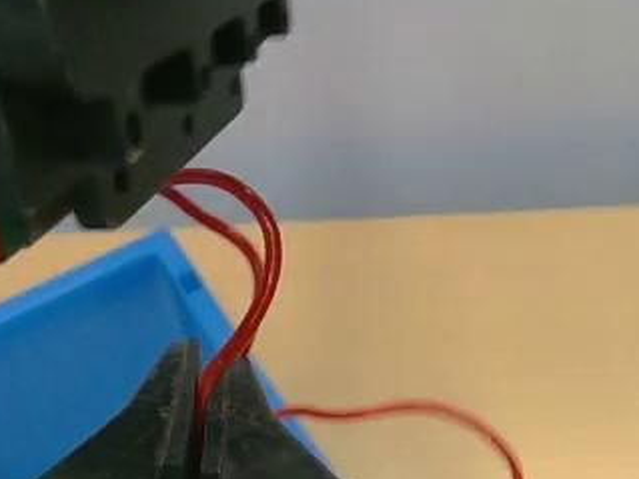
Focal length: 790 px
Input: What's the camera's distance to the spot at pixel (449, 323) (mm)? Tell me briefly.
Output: The spot at pixel (449, 323) sits 439mm from the camera.
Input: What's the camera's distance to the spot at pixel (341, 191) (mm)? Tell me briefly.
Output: The spot at pixel (341, 191) sits 522mm from the camera.
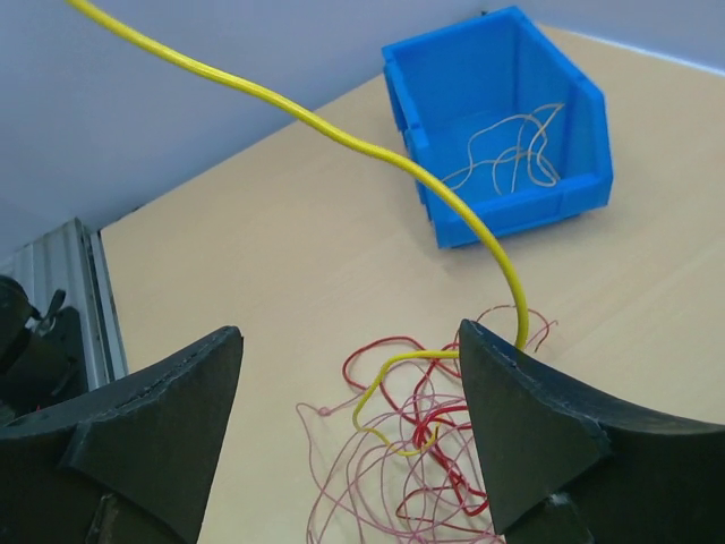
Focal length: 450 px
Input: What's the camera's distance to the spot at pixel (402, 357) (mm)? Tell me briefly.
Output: The spot at pixel (402, 357) sits 367mm from the camera.
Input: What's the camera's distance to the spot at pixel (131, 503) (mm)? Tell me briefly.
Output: The spot at pixel (131, 503) sits 79mm from the camera.
